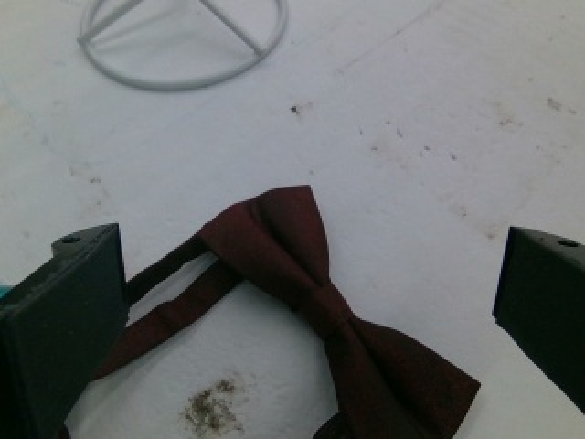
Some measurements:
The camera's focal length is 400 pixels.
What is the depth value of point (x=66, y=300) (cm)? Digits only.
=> 6.5
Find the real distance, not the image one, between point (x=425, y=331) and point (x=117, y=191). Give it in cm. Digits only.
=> 16.0
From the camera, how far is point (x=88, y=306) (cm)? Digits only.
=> 7.2
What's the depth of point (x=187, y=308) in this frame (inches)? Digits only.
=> 6.7
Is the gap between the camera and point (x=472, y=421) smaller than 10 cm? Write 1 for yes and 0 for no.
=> 0
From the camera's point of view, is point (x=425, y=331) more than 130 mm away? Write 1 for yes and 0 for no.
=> 1
